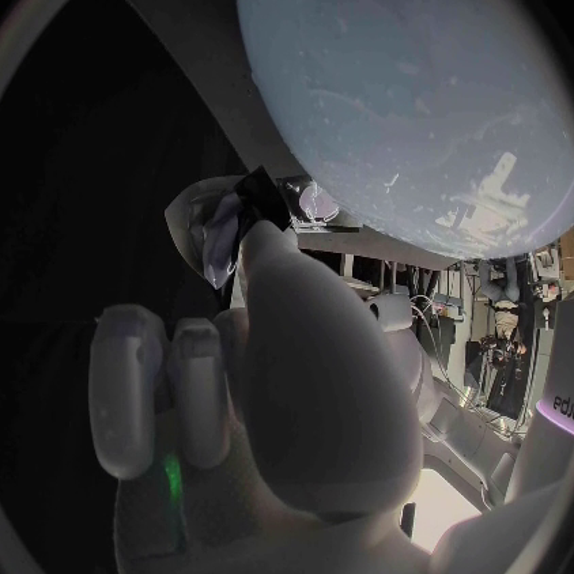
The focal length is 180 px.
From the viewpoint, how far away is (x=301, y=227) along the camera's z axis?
0.448m

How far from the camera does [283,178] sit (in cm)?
32.3

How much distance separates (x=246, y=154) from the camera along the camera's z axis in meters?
0.284

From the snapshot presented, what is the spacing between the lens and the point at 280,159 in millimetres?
285
